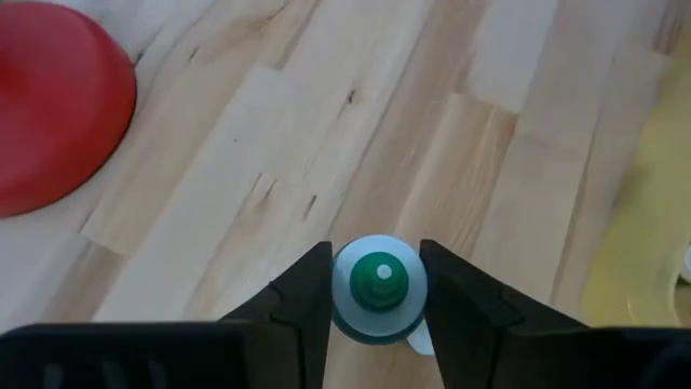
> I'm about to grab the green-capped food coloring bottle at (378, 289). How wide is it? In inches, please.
1.0 inches
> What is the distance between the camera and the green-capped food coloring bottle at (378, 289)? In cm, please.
9.1 centimeters
